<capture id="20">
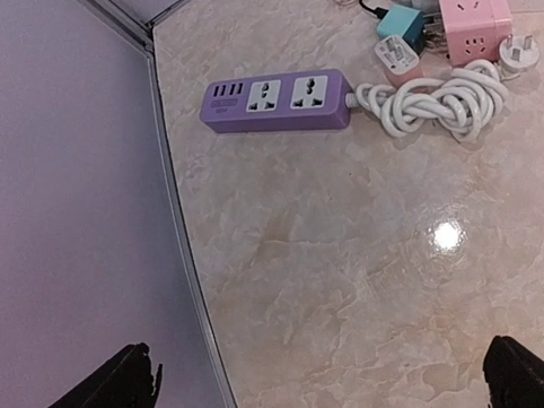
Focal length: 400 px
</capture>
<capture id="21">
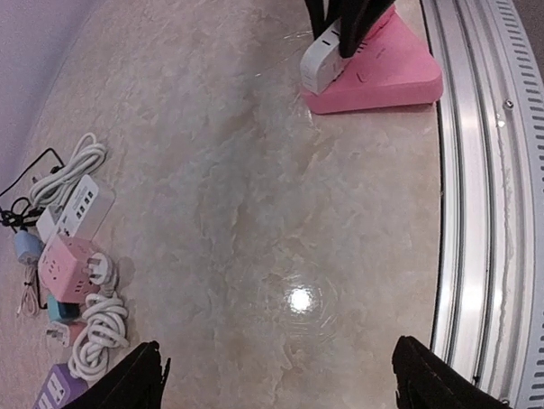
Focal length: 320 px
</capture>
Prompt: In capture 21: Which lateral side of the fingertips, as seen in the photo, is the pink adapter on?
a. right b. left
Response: b

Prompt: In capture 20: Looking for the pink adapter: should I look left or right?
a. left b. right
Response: b

